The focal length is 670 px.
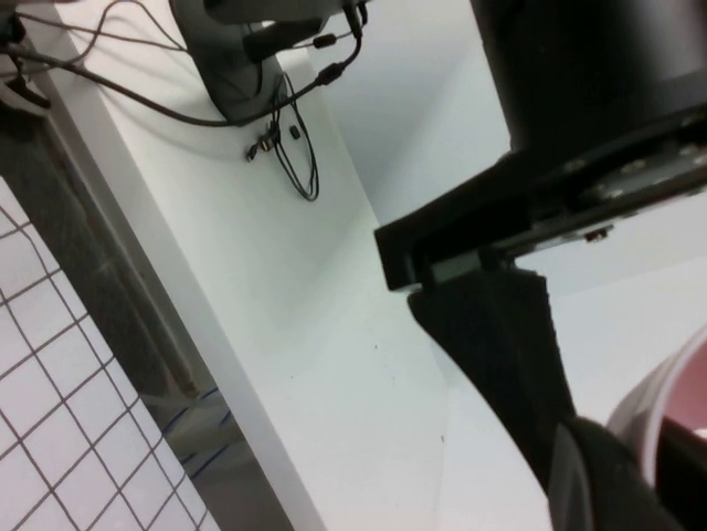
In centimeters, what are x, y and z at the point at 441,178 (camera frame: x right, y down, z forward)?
(16.0, -15.6, 110.2)

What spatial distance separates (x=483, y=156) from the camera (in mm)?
1070

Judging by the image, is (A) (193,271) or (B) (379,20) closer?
(A) (193,271)

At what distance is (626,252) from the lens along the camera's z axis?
1087 millimetres

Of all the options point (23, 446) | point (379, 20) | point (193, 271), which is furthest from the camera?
point (379, 20)

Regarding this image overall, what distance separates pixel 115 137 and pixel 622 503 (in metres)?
0.51

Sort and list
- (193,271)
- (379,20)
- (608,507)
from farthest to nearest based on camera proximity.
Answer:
(379,20) > (193,271) > (608,507)

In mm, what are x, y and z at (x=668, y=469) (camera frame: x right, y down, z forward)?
(45, 28, 94)

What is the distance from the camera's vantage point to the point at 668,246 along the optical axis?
1069 mm

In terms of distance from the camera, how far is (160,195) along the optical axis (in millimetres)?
545

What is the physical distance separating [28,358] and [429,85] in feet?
2.59

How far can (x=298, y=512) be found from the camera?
62.3 centimetres

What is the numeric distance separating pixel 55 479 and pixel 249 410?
0.676 ft

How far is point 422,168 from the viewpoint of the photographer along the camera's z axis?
43.37 inches

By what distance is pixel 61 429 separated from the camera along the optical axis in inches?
16.48

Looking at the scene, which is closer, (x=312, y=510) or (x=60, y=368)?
(x=60, y=368)

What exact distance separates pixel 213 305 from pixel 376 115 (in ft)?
2.01

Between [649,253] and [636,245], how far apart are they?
0.082 ft

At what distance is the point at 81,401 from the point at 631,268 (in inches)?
36.28

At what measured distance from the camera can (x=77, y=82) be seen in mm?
515

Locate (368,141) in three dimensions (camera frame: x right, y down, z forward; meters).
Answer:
(0.040, -0.218, 1.103)

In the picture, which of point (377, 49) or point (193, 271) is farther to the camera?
point (377, 49)

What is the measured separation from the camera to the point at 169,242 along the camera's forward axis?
1.798ft
